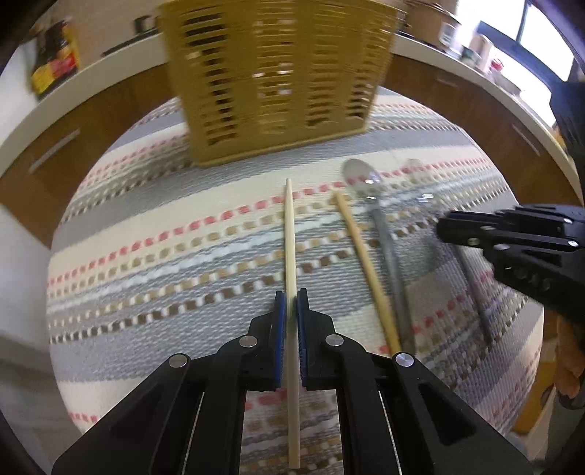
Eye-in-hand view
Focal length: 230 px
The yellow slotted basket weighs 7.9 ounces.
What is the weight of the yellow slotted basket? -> 7.9 ounces.
Give the depth of the spot at pixel (167, 394) relative to the camera. -> 0.046 meters.
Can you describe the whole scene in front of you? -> A striped woven mat lies on a table, with a yellow slotted basket standing at its far edge. Slim utensils, including a metal spoon and pale, wood-coloured sticks, lie on the mat near black gripper jaws. Brown cabinets with a light countertop are in the background, and part of a person's hand shows at the right.
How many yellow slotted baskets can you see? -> One.
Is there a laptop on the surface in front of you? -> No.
